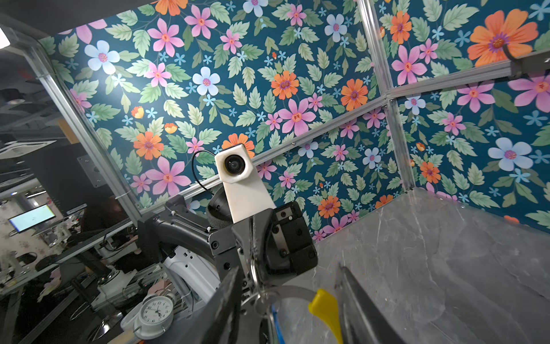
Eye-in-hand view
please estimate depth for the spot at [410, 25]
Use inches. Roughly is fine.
The spot at [410, 25] sits about 24 inches away.
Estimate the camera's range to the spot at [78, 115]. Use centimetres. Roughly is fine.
It's 59 centimetres away.
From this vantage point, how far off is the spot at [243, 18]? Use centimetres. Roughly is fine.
Maybe 65 centimetres.
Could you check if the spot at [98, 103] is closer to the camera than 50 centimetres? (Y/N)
N
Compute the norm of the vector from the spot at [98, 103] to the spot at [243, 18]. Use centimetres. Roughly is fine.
~53 centimetres
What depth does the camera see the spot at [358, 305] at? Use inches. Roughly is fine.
The depth is 3 inches.
